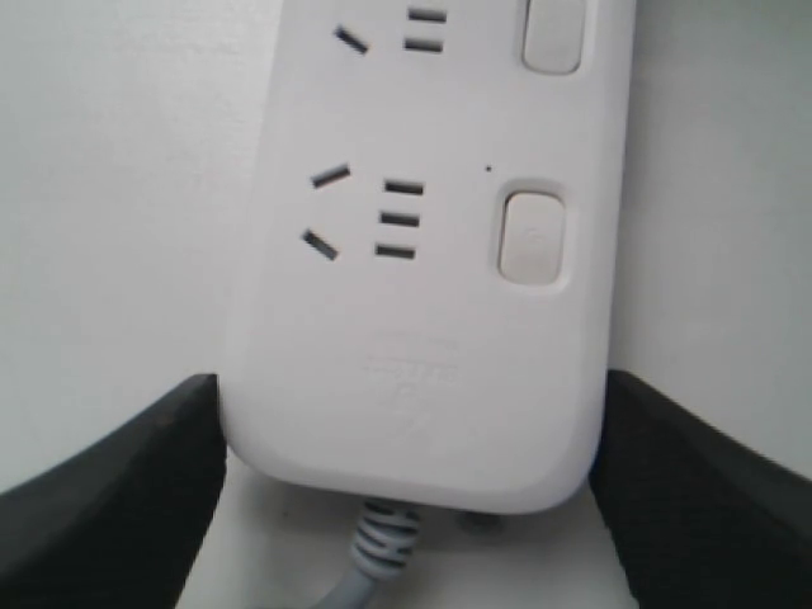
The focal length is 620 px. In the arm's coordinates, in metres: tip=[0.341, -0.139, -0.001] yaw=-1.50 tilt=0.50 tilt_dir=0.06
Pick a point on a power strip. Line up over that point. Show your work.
Power strip: at (419, 335)
Where the gripper would land: (412, 442)
Offset right in the image: about 0.000 m
Offset up in the image: about 0.019 m
Image right, in the arm's axes = (cos(yaw), sin(yaw)) = (cos(-1.50), sin(-1.50)) = (0.071, -0.997)
Image up, in the arm's axes = (-sin(yaw), cos(yaw)) = (0.997, 0.071)
Move = offset right * image right + offset up * image up = 0.000 * (0.071, -0.997) + 0.019 * (0.997, 0.071) = (0.019, 0.001) m
Goal = tip + move = (0.341, -0.139) + (0.019, 0.001) = (0.360, -0.138) m
Distance to move = sqrt(0.019^2 + 0.001^2) = 0.019 m
Lined up already (within 0.02 m)? 0.019 < 0.02, so yes
